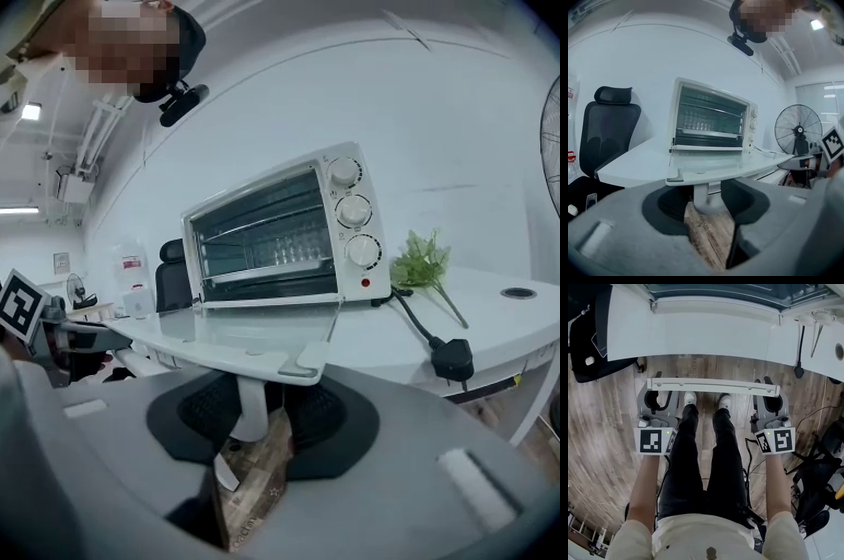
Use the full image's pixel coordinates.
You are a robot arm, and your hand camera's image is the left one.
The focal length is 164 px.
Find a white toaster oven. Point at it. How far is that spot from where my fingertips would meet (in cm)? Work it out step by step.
Where the fingertips would meet: at (257, 354), depth ~ 10.7 cm
White toaster oven: at (281, 235), depth ~ 52.9 cm
Forward = object depth - fingertip depth = 52.9 - 10.7 = 42.2 cm
Right of the fingertips ~ 5.1 cm
Down from the fingertips ~ -18.5 cm
Distance = sqrt(forward**2 + right**2 + down**2) = sqrt(42.2**2 + 5.1**2 + (-18.5)**2) = 46.4 cm
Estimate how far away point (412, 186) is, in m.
0.487
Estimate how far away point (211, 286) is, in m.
0.396
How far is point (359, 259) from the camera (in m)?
0.213
